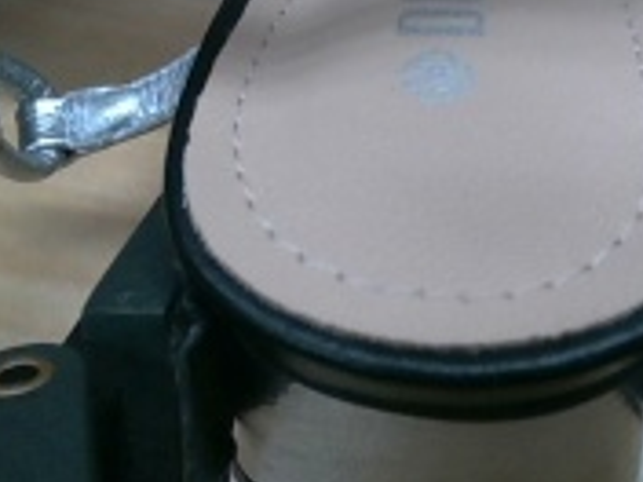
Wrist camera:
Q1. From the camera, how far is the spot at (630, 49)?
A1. 8.1 cm

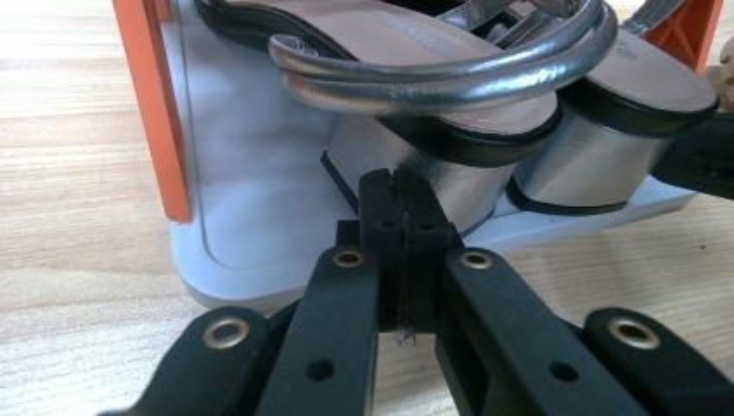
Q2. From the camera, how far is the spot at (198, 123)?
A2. 14.3 cm

